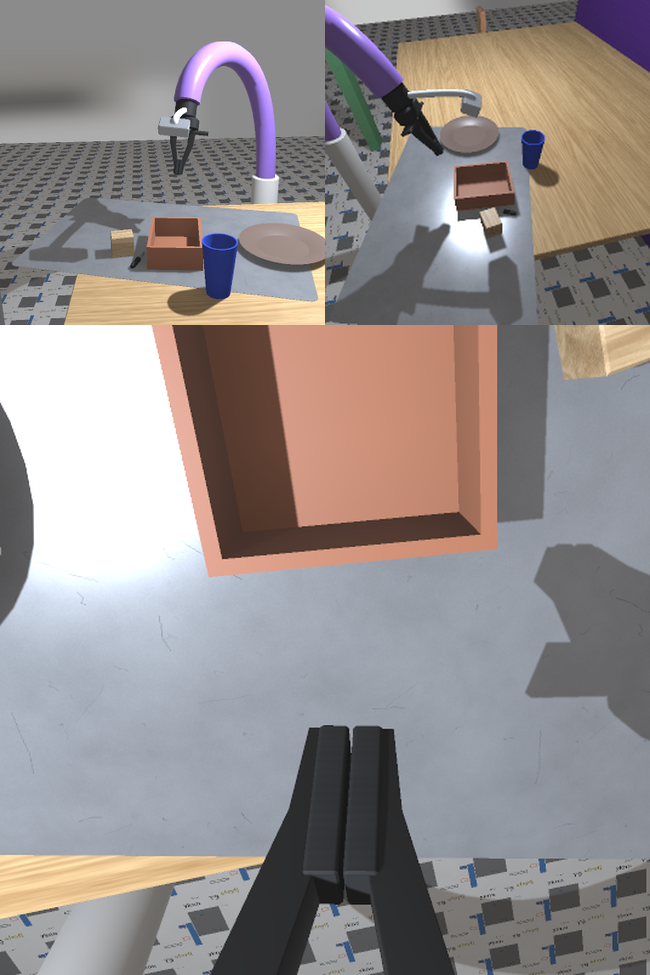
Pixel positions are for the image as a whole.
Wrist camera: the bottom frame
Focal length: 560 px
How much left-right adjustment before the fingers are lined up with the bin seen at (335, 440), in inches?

0.7 to the left

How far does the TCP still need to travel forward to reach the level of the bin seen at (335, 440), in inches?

6.4

